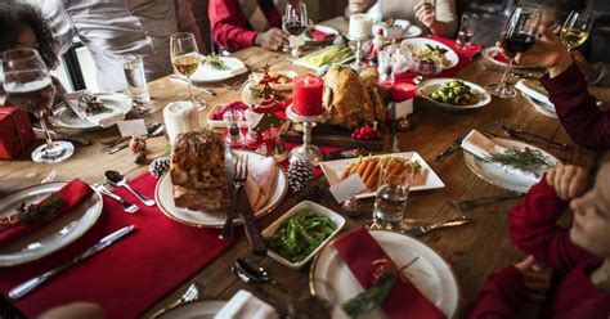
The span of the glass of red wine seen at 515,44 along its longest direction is 22.5 cm.
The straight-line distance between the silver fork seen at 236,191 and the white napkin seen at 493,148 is 58.8 cm.
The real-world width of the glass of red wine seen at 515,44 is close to 7.1 cm.
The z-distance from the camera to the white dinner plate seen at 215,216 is 90.1 cm.
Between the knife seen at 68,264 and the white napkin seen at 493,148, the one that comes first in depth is the knife.
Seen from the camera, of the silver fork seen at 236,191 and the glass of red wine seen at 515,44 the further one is the glass of red wine.
